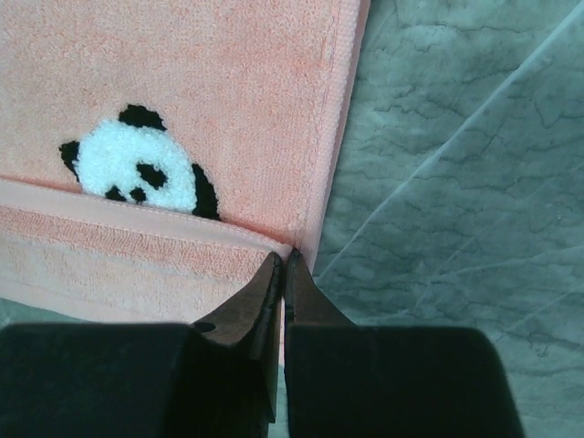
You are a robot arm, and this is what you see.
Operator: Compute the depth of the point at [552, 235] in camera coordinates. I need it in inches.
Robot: 5.0 inches.
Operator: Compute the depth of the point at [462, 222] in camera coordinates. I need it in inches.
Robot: 5.2 inches.
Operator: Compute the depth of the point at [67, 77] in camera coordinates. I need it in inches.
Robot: 5.4 inches.
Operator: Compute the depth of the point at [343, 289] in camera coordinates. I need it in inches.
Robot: 6.1 inches.
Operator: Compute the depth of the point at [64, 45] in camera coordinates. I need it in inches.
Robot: 5.3 inches.
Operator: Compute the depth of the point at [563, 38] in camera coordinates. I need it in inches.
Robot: 4.1 inches.
